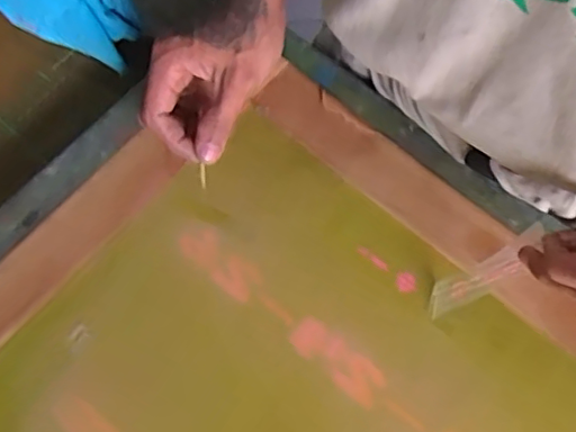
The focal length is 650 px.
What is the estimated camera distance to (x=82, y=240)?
0.479 m

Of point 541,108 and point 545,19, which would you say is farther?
point 541,108

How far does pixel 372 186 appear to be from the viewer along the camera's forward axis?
18.67 inches

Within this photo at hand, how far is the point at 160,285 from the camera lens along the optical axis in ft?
1.516

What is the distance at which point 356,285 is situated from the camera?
448 millimetres

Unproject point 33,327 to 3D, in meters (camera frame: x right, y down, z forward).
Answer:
(-0.168, 0.074, 0.460)

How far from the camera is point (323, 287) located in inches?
17.62

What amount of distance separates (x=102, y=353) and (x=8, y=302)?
78mm

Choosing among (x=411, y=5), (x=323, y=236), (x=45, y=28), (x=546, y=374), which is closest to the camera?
(x=411, y=5)

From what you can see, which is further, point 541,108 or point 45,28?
point 45,28

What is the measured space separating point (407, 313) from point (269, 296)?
94 millimetres

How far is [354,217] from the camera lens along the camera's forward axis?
1.577 ft

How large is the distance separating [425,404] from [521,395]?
64 millimetres

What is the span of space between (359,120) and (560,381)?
0.767ft

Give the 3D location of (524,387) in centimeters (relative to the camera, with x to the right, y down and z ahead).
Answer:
(15.6, 11.1, 41.8)

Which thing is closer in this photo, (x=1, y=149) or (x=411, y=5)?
(x=411, y=5)

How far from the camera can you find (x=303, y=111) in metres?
0.503

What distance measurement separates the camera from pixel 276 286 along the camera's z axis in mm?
447

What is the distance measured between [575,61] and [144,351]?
31.8 centimetres

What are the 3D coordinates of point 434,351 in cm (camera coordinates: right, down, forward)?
(9.9, 8.9, 42.7)

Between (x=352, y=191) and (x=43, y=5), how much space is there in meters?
0.296

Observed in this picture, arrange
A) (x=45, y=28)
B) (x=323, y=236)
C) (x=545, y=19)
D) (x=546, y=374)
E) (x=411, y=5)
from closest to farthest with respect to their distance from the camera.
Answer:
(x=545, y=19) < (x=411, y=5) < (x=546, y=374) < (x=323, y=236) < (x=45, y=28)

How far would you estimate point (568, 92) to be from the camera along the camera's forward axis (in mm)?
308
